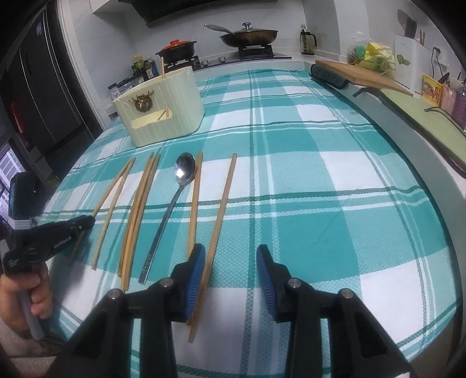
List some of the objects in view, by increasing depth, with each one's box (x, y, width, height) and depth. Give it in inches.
- wooden chopstick: [121, 154, 39, 138]; 6.8 in
- wooden chopstick: [187, 151, 16, 107]; 6.8 in
- metal spoon: [139, 153, 57, 131]; 9.0 in
- wooden chopstick: [117, 152, 36, 125]; 9.4 in
- cream utensil holder: [114, 67, 90, 80]; 11.1 in
- gas stove: [165, 45, 126, 27]; 26.7 in

